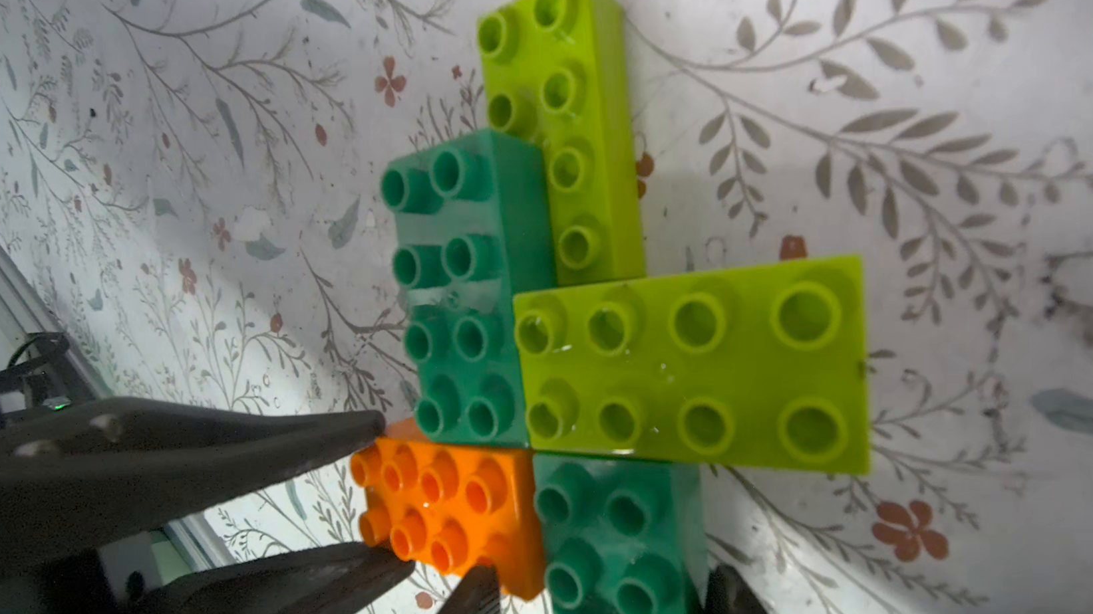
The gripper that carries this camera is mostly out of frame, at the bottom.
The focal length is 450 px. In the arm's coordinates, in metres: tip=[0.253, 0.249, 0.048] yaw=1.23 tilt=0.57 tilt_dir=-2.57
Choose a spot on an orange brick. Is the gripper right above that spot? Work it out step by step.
Orange brick: at (450, 495)
Going straight down, the gripper lands at: (605, 593)
Offset right in the image ≈ -0.038 m
Offset up in the image ≈ 0.014 m
Image right, in the arm's axes = (cos(yaw), sin(yaw)) = (cos(1.23), sin(1.23)) = (0.334, 0.942)
Image up, in the arm's axes = (-sin(yaw), cos(yaw)) = (-0.942, 0.334)
Move = offset right * image right + offset up * image up = -0.038 * (0.334, 0.942) + 0.014 * (-0.942, 0.334) = (-0.026, -0.031) m
Target = tip + move = (0.253, 0.249) + (-0.026, -0.031) = (0.227, 0.218) m
Distance to move = sqrt((-0.026)^2 + (-0.031)^2) = 0.040 m
Lined up (within 0.02 m)? 0.040 >= 0.02, so no
